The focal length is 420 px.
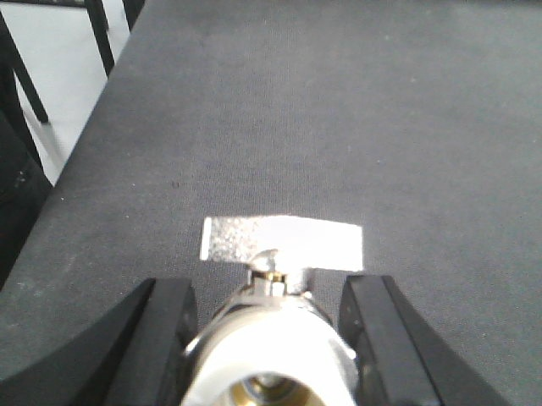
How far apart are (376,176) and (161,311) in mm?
408

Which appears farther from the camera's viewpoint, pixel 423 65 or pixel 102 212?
pixel 423 65

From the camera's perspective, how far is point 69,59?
6.279ft

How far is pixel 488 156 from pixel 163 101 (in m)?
0.413

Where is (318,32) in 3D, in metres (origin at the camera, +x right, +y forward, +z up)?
(0.093, 0.688, 0.250)

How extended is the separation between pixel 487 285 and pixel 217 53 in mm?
479

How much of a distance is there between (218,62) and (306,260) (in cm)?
55.6

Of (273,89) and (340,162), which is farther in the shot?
(273,89)

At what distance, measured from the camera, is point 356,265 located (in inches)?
5.33

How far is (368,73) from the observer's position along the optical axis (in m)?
0.612

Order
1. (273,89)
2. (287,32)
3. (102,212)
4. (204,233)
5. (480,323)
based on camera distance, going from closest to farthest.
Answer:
(204,233) < (480,323) < (102,212) < (273,89) < (287,32)

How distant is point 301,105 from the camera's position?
560 millimetres

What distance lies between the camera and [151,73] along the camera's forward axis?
1.999 ft

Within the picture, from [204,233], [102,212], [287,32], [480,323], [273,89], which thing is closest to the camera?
[204,233]

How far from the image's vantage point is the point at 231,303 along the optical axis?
0.103 metres

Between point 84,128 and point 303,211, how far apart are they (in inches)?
10.29

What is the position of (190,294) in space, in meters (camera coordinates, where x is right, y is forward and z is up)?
(-0.017, 0.104, -0.027)

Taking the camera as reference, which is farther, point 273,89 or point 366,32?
point 366,32

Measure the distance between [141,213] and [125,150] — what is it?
105mm

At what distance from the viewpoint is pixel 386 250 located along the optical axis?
40.4cm

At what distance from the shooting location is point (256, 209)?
0.419 meters

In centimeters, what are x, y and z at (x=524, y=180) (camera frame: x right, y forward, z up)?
(29.3, 46.9, 0.5)

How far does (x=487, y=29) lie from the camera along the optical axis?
2.289 ft
